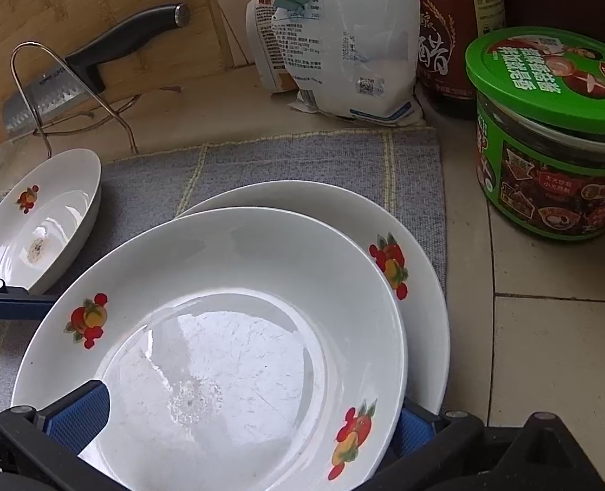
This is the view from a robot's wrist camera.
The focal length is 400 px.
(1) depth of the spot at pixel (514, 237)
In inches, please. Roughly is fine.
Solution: 8 in
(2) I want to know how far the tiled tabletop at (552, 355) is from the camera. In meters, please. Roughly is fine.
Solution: 0.16 m
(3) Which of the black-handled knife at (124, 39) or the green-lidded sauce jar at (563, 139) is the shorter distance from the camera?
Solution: The green-lidded sauce jar
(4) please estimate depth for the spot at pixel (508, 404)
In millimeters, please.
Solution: 150 mm
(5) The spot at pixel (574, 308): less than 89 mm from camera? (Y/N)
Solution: N
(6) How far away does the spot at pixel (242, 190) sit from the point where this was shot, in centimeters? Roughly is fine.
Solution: 21 cm
